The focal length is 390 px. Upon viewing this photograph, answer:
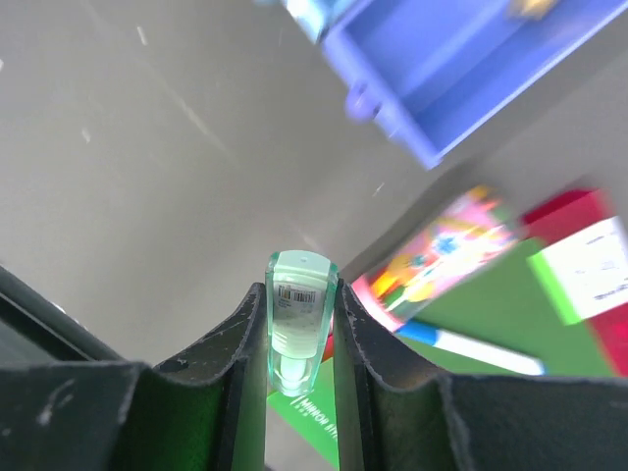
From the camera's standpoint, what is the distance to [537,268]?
10.62 inches

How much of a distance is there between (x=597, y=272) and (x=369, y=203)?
6.61 inches

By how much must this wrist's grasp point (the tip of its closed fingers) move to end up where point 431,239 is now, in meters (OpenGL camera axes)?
(0.076, 0.019, -0.089)

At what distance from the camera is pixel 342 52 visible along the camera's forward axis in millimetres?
157

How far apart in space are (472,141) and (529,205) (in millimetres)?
63

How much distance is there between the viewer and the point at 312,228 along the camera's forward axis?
10.59 inches

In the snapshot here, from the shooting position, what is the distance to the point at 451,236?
0.229m

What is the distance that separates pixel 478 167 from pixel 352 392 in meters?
0.214

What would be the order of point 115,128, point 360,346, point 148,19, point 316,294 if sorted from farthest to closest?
point 115,128 → point 148,19 → point 316,294 → point 360,346

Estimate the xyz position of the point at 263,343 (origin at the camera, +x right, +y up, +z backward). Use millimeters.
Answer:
(-13, -27, -99)

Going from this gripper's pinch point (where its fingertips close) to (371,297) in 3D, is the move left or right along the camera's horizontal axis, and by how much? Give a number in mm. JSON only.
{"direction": "right", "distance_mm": 41}

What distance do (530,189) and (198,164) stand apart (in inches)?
8.79

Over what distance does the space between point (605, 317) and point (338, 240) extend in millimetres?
208

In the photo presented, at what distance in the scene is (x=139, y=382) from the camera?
36mm

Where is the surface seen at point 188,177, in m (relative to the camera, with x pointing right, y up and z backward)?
(-0.083, 0.041, -0.255)

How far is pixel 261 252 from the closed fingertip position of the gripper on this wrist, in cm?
13.2

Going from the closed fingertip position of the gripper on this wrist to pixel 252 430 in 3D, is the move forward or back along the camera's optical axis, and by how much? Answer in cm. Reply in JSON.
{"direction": "back", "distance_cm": 6.6}

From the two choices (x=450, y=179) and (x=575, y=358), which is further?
(x=575, y=358)

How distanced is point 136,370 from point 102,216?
0.265 metres

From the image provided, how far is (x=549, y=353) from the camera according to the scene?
0.299 m

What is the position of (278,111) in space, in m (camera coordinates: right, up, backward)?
(-0.022, 0.080, -0.240)

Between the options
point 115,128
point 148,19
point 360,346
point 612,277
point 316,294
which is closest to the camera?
point 360,346

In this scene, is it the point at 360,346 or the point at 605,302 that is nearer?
the point at 360,346

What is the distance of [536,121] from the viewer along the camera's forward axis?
242mm

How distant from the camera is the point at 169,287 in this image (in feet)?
0.938

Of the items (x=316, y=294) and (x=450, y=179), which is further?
(x=450, y=179)

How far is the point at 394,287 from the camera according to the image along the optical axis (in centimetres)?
24.5
